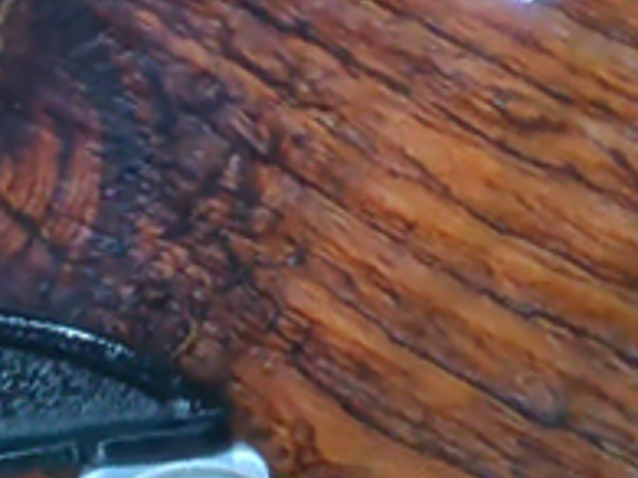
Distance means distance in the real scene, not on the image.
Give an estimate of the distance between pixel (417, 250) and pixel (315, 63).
5.4 centimeters
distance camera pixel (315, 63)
37.8 centimeters
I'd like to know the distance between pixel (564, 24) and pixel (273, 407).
12.4 centimeters
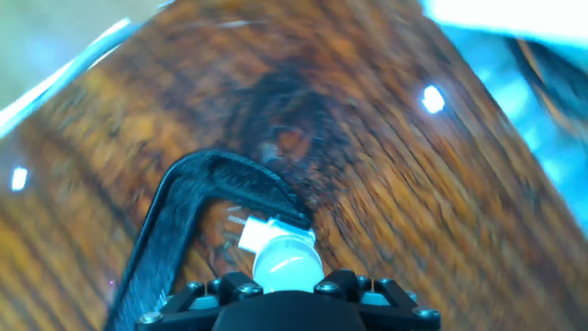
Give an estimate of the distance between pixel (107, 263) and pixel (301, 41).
26.8 centimeters
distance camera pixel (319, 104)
38.0 centimeters
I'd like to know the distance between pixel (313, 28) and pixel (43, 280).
33.6 centimeters
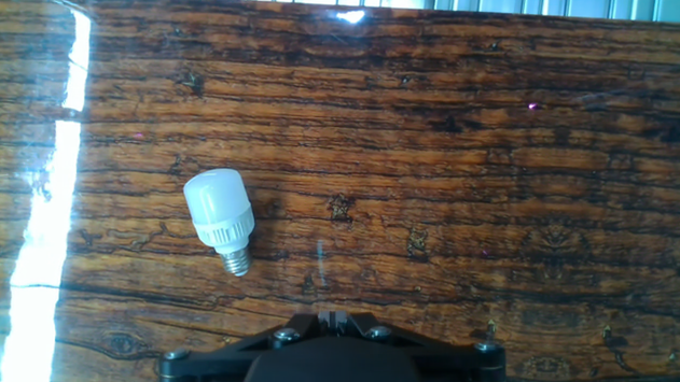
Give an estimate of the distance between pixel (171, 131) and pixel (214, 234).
11.2 centimeters
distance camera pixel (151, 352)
45.3 centimeters
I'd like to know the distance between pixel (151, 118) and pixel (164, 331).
19.6 centimeters
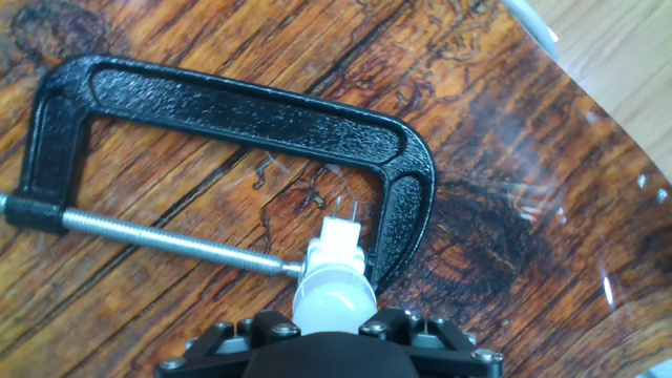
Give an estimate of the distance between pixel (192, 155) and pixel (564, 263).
29.9 centimeters
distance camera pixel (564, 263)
37.3 centimeters
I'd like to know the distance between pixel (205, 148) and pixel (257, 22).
10.1 centimeters
